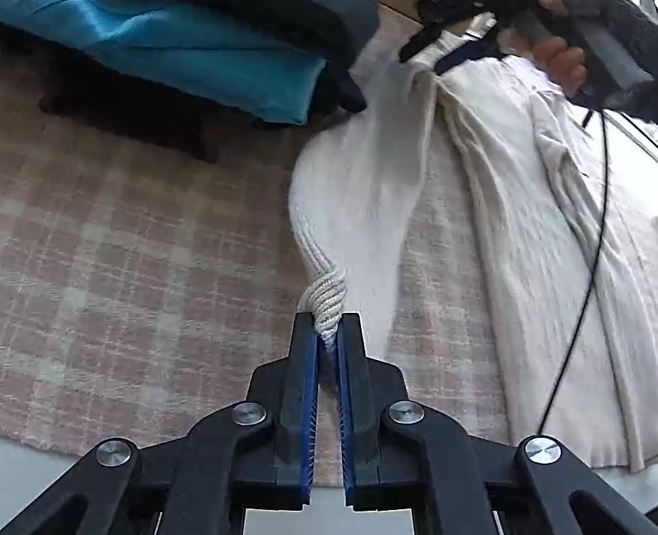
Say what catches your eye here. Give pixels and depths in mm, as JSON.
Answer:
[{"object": "cream ribbed sweater", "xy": [514, 191], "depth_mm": 391}, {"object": "pink plaid blanket", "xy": [51, 241], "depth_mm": 182}]

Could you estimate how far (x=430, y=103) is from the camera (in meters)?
0.309

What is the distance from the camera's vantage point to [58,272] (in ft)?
0.586

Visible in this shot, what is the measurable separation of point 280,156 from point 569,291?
0.922 ft

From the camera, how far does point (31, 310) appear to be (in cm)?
16.5

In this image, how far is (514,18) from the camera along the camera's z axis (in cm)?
20.6

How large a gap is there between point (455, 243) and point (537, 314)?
0.092 metres

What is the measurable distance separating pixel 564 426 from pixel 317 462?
0.648 feet

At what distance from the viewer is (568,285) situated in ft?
1.191

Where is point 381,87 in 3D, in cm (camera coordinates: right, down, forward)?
(4.0, -13.5, 31.2)

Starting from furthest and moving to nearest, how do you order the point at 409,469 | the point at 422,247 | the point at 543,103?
the point at 543,103
the point at 422,247
the point at 409,469

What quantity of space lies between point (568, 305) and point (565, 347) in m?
0.048

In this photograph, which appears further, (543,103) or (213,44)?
(543,103)

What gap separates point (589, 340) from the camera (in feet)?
1.122

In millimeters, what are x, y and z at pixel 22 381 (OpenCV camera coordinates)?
(-129, 53, 150)

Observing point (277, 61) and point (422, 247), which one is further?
point (422, 247)

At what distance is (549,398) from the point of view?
0.285 meters

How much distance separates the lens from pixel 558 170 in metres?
0.437
